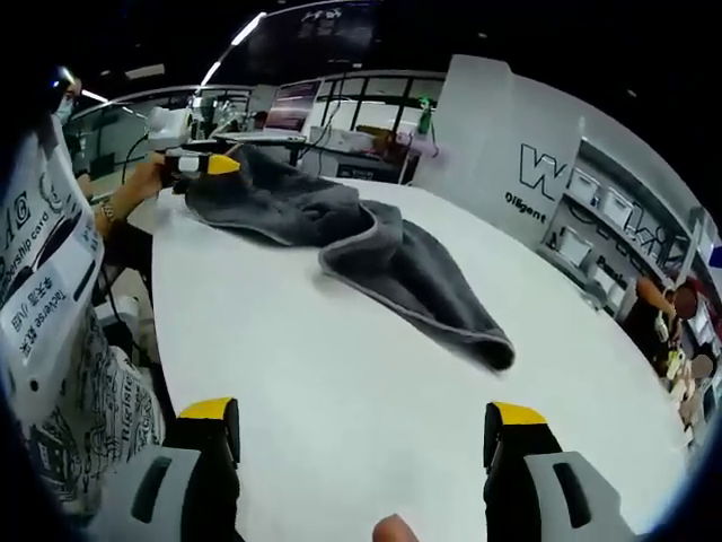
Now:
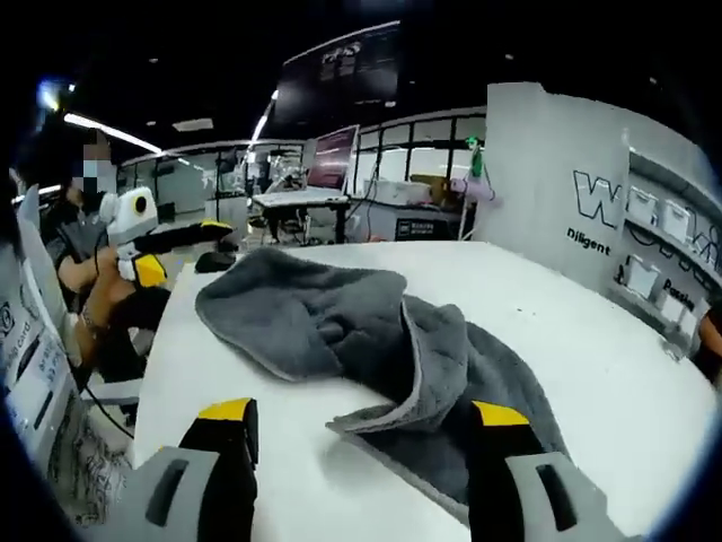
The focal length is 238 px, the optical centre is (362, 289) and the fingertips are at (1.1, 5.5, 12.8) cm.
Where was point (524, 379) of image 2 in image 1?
[441, 252]
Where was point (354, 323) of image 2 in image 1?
[328, 207]
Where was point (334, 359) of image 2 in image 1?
[315, 230]
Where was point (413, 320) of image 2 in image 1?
[367, 207]
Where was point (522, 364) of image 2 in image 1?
[440, 245]
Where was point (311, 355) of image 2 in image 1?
[300, 226]
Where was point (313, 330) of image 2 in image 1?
[299, 212]
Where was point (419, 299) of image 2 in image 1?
[369, 200]
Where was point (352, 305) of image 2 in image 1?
[324, 199]
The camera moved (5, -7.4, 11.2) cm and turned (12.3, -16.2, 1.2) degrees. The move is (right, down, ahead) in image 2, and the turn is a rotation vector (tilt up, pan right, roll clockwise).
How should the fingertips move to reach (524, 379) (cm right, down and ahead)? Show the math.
Same point in image 1: (441, 252)
Lens distortion: too large to triangulate
Depth ~ 16.0 cm
Right of the camera ~ 13.9 cm
Down from the camera ~ 7.8 cm
From the fingertips = (right, down, depth) - fingertips = (13.9, 7.8, 16.0) - (1.1, 5.5, 12.8) = (12.8, 2.3, 3.2) cm
Is that point where the fingertips would close? no
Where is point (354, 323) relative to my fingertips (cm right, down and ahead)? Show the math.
Same point in image 1: (328, 207)
Lens distortion: too large to triangulate
Depth ~ 21.2 cm
Right of the camera = (x - centre x) * depth / focal length = (354 - 362) * 21.2 / 238 = -0.7 cm
Down from the camera = (y - centre y) * depth / focal length = (323 - 289) * 21.2 / 238 = 3.0 cm
From the fingertips = (right, down, depth) - fingertips = (-0.7, 3.0, 21.2) - (1.1, 5.5, 12.8) = (-1.8, -2.5, 8.4) cm
Is that point where the fingertips would close? no
